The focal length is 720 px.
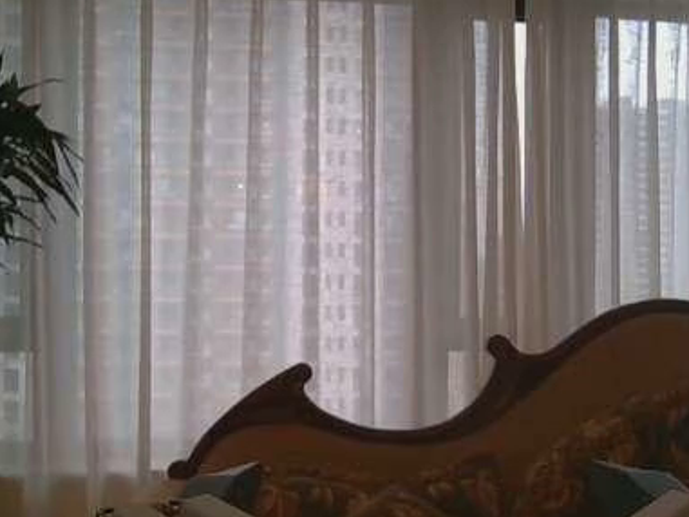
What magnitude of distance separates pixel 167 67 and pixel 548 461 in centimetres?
185.0

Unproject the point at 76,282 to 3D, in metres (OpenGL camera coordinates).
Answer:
(-0.926, -0.089, -2.530)

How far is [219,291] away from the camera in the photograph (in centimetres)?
254.5

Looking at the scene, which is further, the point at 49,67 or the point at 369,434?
the point at 49,67

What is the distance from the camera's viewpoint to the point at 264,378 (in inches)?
99.09

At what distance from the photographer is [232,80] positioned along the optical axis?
8.556 ft

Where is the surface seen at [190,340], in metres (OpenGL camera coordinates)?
(-0.538, -0.292, -2.525)

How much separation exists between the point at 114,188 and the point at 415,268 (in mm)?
1090

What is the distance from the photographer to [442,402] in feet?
8.42

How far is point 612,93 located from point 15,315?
233.2 cm

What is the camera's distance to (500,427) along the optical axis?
193.4 centimetres

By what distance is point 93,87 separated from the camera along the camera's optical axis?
257.9 cm

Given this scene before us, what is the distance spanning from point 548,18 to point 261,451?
1.94m

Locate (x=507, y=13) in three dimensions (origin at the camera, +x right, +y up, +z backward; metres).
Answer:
(0.613, 0.918, -2.713)

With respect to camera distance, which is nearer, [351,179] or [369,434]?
[369,434]

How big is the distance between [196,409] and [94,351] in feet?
1.31

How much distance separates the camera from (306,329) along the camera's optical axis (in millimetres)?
2556

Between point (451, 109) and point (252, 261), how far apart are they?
3.012 ft

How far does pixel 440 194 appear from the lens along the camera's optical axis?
2631 millimetres

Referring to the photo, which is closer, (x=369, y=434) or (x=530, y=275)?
(x=369, y=434)

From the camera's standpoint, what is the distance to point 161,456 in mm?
2486
